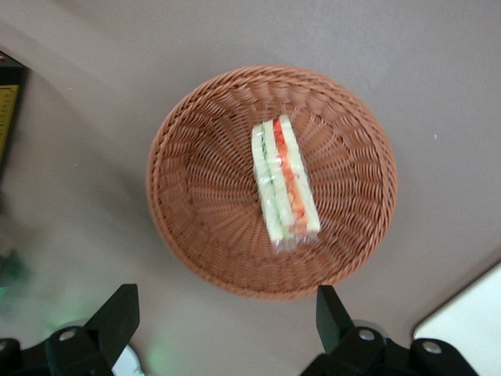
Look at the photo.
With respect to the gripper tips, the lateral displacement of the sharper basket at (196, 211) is 6 centimeters left.
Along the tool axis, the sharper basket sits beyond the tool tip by 26 centimeters.
